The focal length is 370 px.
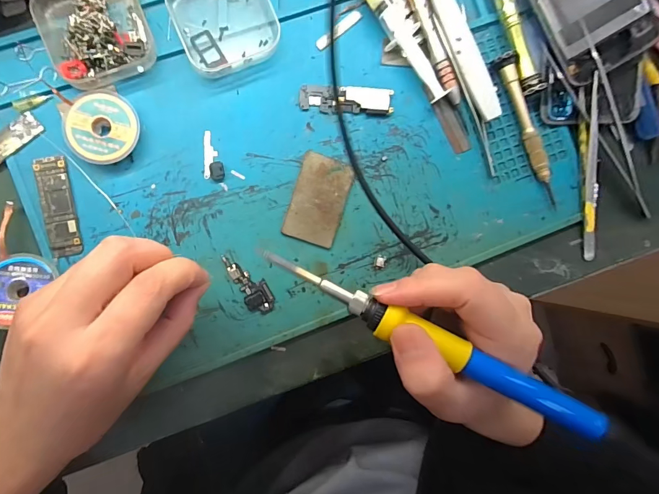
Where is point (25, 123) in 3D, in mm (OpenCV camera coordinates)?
(-195, -79, 216)

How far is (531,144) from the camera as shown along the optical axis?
284 millimetres

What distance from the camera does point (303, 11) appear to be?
0.842ft

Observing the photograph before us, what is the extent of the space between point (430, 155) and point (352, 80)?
0.077m

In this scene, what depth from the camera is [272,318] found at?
0.829ft

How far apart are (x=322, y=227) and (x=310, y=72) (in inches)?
4.26

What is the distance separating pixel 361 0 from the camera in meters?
0.263

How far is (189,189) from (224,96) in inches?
2.66

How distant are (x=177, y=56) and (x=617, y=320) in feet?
3.684

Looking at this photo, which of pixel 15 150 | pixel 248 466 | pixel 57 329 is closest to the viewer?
pixel 57 329

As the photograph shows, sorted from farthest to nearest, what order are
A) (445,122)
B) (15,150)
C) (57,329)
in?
(445,122) → (15,150) → (57,329)

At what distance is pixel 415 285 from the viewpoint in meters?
0.193

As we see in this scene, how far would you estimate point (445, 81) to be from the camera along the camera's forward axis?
10.68 inches

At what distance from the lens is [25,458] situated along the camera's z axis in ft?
0.546

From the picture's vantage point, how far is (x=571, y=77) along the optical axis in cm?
28.5

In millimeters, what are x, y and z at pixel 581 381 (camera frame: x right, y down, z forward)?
(676, 366, 1095)

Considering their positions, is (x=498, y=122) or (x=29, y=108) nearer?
(x=29, y=108)

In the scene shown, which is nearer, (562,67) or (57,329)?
(57,329)

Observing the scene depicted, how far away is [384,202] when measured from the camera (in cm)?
27.1

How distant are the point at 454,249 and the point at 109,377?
0.232 meters

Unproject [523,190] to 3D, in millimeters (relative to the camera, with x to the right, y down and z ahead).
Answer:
(141, -41, 293)

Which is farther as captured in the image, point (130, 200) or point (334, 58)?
point (334, 58)

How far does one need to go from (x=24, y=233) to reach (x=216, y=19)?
0.188m
